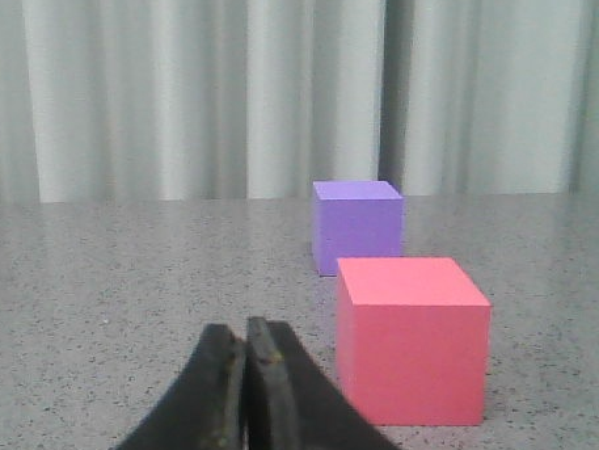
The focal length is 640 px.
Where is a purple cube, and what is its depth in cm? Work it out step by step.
Position in the image: (357, 214)
Edges: (313, 228), (401, 228)
Size in the image = 401 - 313 = 88 px
True size ≈ 6.4 cm
Distance = focal length · true size / size in the image = 640 · 6.4 / 88 = 46.5 cm
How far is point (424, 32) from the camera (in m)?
0.679
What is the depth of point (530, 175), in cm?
73.0
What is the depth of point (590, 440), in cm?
28.6
